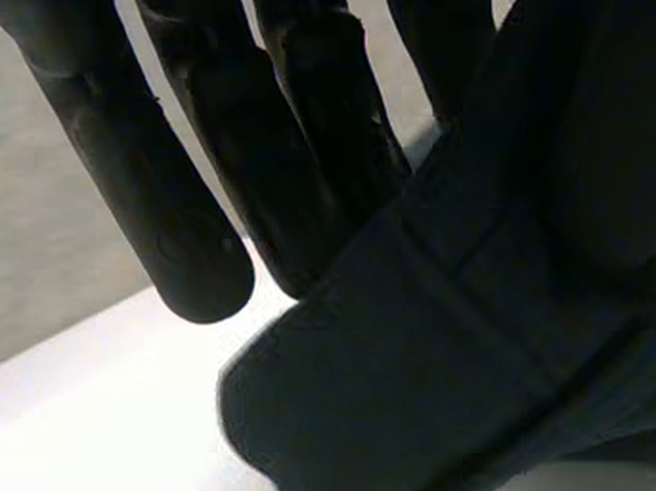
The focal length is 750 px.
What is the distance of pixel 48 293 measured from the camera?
581 millimetres

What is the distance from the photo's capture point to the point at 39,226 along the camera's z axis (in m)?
0.575

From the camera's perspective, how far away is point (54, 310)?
0.583 meters

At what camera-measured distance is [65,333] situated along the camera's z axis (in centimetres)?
57.4

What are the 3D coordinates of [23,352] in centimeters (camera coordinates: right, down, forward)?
(-22.2, 8.0, 57.0)

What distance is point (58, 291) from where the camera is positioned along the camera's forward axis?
1.914 ft

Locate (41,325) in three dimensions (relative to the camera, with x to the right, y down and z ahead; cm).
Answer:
(-21.3, 6.1, 58.0)

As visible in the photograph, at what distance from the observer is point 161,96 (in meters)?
0.595

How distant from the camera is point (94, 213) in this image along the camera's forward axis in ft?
1.923

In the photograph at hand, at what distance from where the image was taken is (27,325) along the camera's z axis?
0.578 metres

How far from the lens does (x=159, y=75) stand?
0.591 m
